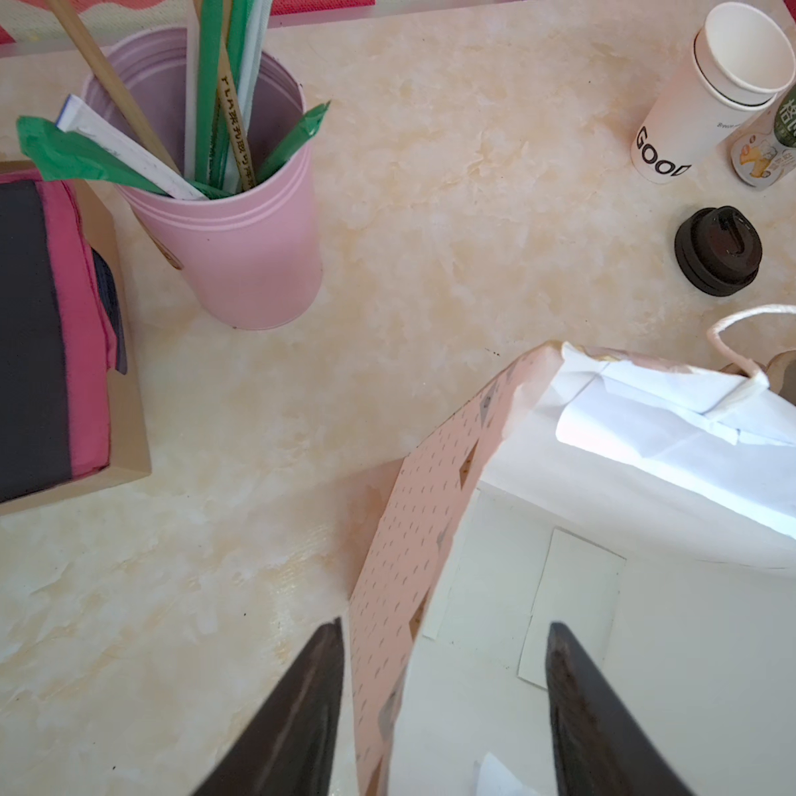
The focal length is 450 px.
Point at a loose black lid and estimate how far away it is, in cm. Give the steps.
Location: (716, 251)
Edge pixels: (695, 212), (741, 288)
Apparent size = √((741 − 695)² + (288 − 212)²) = 89 px
True size ≈ 8.7 cm
Distance = focal length × true size / apparent size = 450 × 8.7 / 89 = 44.0 cm
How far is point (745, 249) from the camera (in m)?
0.46
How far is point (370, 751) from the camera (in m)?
0.11
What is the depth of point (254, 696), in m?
0.31
